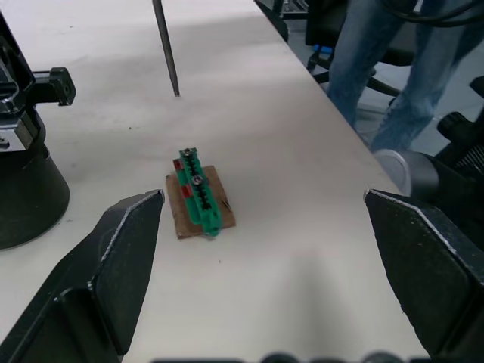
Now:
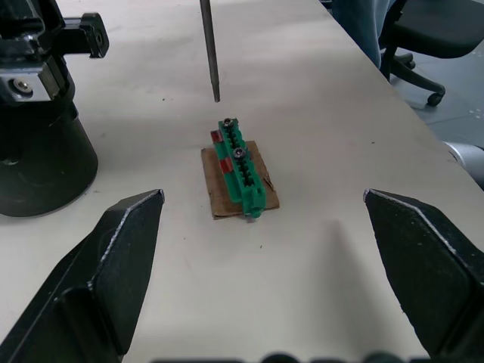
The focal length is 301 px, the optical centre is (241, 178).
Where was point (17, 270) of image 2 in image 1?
out of view
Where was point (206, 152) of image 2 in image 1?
[170, 178]
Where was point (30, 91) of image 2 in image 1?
[6, 143]
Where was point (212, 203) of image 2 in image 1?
[176, 225]
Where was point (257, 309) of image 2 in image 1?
[216, 317]
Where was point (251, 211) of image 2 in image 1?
[210, 231]
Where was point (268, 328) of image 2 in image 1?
[225, 332]
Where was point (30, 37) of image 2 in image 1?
[6, 100]
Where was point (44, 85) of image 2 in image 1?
[19, 138]
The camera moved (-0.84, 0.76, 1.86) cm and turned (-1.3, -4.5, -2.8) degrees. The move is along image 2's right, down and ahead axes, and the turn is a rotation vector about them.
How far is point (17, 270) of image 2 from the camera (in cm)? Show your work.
In image 1: out of view, so can't triangulate
Depth: about 11.0 cm
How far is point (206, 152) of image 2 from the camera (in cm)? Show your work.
In image 1: (170, 178)
Lens distortion: small
Corrected for the turn = (170, 178) rotated by (1.3, 4.5, 2.8) degrees = (195, 168)
Disparity in y = 168 - 152 = 16 px
Pixels from centre = 168 - 178 = -10 px
Depth = (focal length * move down - pixels from centre * move ahead) / disparity = (301 * 0.76 - (-10) * 1.86) / 16 = (228.76 - (-18.6)) / 16 = 247.36 / 16 = 15.5 cm
